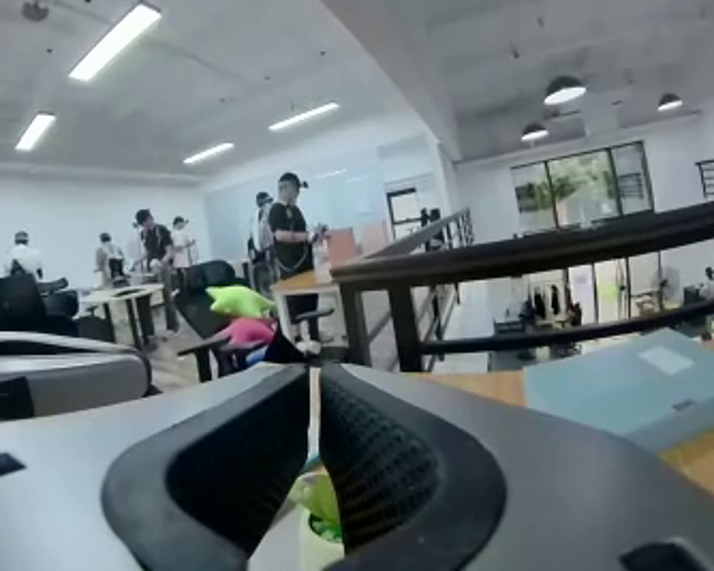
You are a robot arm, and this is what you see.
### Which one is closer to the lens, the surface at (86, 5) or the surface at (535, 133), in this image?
The surface at (86, 5).

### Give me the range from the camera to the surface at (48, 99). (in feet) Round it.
9 ft.

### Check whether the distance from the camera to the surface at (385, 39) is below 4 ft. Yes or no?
No.

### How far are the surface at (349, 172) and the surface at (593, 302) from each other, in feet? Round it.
19 ft.

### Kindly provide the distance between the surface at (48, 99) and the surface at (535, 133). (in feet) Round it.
27 ft.

